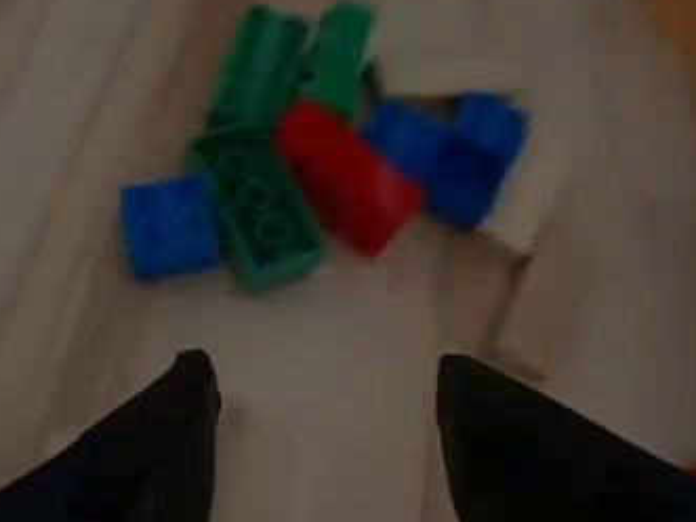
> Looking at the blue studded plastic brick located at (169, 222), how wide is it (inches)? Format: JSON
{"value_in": 1.3}
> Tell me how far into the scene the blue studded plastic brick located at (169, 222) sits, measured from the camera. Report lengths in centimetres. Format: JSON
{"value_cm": 25.6}
